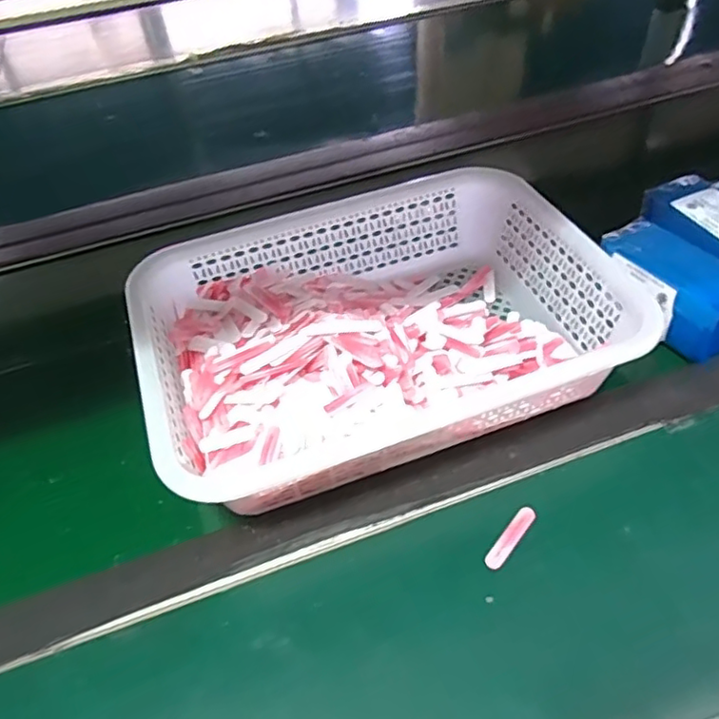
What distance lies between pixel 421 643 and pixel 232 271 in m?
0.347

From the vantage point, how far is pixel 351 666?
0.366 metres

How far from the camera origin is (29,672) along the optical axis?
1.216 feet

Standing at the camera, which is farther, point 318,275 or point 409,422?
point 318,275

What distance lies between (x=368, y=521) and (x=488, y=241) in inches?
12.29

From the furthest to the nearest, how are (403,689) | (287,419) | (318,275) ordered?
(318,275) > (287,419) > (403,689)

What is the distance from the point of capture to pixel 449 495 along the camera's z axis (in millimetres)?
435

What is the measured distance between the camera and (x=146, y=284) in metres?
0.514

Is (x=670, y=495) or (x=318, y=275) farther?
(x=318, y=275)

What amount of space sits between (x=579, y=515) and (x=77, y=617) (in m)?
0.334

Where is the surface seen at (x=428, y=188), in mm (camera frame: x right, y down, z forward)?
(64, -159, 580)

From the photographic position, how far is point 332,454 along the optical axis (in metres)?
0.419

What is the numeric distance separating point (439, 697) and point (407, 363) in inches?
8.48

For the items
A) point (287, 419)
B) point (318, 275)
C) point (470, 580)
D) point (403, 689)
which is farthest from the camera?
point (318, 275)

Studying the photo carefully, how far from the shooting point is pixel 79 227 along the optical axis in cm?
73.5

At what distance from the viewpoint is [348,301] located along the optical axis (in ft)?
1.818

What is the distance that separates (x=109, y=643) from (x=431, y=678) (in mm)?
194

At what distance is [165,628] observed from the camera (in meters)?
0.383

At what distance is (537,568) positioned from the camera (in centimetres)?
39.6

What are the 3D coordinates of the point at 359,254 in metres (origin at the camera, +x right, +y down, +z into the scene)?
(0.000, -0.100, 0.592)

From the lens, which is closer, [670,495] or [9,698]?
[9,698]

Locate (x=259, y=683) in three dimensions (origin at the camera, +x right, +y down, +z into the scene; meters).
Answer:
(-0.058, 0.188, 0.361)

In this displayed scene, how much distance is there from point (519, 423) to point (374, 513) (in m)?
0.134
